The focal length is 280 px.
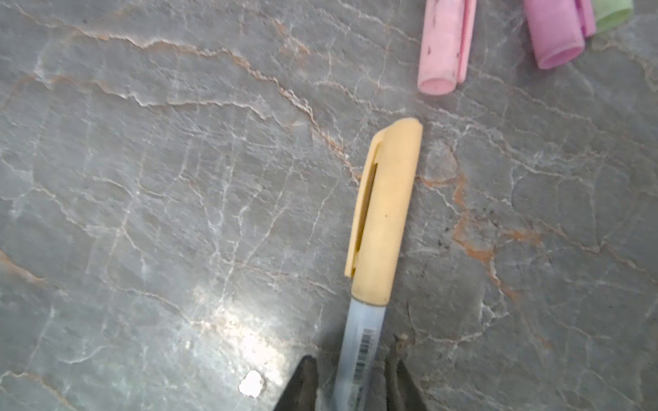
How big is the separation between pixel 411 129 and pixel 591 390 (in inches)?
4.08

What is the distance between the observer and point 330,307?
102 mm

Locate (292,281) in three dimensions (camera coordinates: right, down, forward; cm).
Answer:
(-1.3, 2.6, 10.5)

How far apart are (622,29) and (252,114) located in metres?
0.141

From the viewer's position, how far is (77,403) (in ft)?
0.362

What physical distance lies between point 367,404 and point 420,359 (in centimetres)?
2.4

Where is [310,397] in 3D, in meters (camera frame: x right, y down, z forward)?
(-0.006, 0.056, 0.088)

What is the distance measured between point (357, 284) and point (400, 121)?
0.053m

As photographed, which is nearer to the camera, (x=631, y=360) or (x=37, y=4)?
(x=631, y=360)

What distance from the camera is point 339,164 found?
0.349 ft

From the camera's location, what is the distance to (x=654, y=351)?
89mm

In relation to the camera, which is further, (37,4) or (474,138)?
(37,4)

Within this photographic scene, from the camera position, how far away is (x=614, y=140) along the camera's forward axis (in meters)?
0.096

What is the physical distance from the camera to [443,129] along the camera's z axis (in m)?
0.103

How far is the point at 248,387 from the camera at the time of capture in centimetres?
10.3

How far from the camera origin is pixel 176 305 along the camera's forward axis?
0.109 meters
